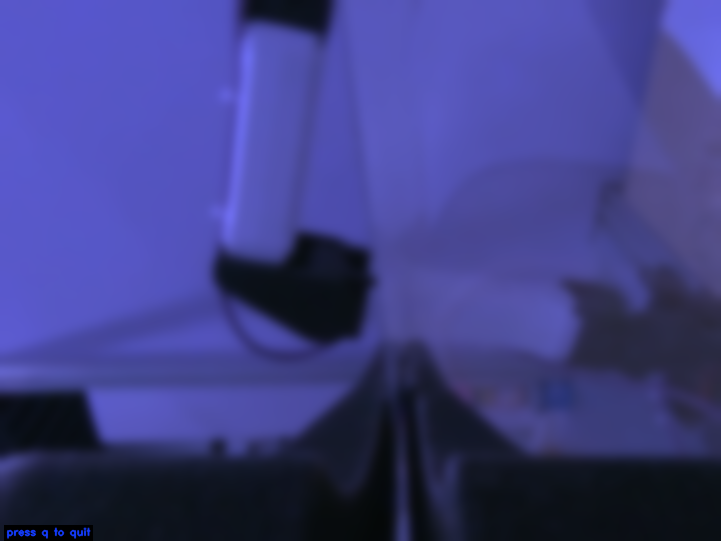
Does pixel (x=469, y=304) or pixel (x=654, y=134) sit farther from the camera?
pixel (x=654, y=134)

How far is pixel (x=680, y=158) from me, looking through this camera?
598 mm

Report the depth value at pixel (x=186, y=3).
677 mm

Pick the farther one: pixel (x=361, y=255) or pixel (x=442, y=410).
pixel (x=361, y=255)

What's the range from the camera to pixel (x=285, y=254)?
484 mm

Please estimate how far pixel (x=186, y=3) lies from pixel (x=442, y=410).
699 mm

